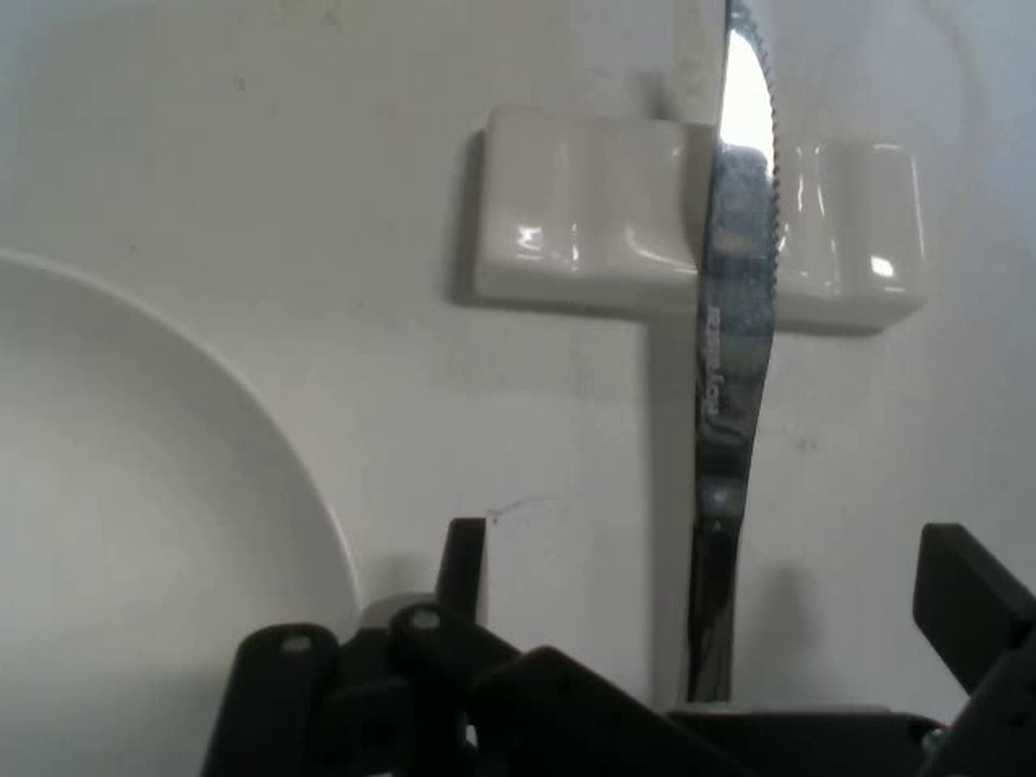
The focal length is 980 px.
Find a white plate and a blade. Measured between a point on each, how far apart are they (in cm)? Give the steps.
White plate: at (167, 526), depth ≈ 21.3 cm
Blade: at (738, 258), depth ≈ 22.5 cm
Difference across the image ≈ 14.0 cm
Depth difference = 22.5 − 21.3 = 1.2 cm
Distance = √(difference across the image² + depth difference²) = √(14.0² + 1.2²) = 14.1 cm
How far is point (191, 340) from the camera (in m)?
0.202
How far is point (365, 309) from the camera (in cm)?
23.5
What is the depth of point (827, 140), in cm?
23.7
